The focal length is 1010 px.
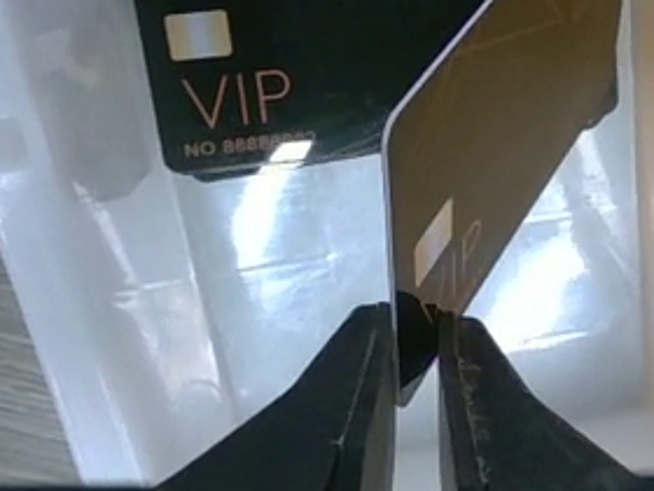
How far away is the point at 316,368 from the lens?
11.8cm

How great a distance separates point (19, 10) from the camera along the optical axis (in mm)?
127

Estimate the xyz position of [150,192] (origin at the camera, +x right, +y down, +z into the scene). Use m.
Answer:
(-0.032, -0.010, 0.193)

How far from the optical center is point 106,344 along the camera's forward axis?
0.481ft

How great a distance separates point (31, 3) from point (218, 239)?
9.5 centimetres

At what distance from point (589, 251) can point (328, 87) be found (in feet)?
0.252

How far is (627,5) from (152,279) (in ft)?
0.351

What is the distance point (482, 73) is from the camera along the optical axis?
0.134m

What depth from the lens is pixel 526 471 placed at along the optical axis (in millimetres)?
84

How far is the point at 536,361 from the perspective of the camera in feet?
0.790

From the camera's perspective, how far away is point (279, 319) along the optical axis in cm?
23.2

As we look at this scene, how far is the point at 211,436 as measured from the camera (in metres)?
0.205

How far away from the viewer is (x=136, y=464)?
0.153m

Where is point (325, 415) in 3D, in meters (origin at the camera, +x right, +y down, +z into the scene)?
(0.000, 0.017, 0.101)

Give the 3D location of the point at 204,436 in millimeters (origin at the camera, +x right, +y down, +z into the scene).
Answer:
(-23, 36, 198)

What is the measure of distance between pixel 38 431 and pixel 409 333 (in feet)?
0.458

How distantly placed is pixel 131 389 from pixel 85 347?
0.038 ft
